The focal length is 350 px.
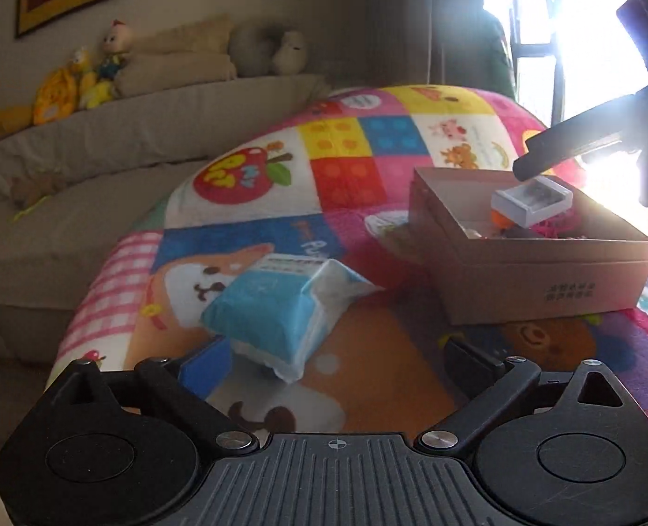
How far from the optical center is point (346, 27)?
1182 millimetres

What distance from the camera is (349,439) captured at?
0.208 ft

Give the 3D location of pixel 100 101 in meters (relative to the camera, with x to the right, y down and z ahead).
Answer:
(-0.867, -0.611, 1.033)

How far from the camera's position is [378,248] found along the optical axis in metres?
0.352

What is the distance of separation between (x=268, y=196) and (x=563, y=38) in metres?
2.948

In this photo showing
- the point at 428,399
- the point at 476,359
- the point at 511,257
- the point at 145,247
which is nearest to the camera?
the point at 476,359

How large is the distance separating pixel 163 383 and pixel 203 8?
151.9 cm

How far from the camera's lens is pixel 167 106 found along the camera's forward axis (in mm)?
1062

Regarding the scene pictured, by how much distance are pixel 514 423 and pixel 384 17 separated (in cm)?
124.4

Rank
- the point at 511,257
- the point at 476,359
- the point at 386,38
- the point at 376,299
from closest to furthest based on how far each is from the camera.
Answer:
the point at 476,359 → the point at 511,257 → the point at 376,299 → the point at 386,38

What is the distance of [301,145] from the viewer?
498 mm

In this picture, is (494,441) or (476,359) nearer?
(494,441)

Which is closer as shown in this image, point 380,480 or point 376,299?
point 380,480

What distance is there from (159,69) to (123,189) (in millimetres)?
505

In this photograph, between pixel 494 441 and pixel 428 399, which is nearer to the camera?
pixel 494 441

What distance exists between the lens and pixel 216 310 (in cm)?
20.1

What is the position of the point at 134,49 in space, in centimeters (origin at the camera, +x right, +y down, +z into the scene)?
(-77.0, -84.6, 104.9)

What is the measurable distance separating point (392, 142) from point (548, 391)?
502mm

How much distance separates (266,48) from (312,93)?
0.275m

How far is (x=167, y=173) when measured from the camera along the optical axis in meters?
0.986

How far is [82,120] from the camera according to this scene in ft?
3.368

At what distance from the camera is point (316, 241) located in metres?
0.369

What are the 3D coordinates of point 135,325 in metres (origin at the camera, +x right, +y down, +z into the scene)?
(-0.149, 0.050, 0.244)
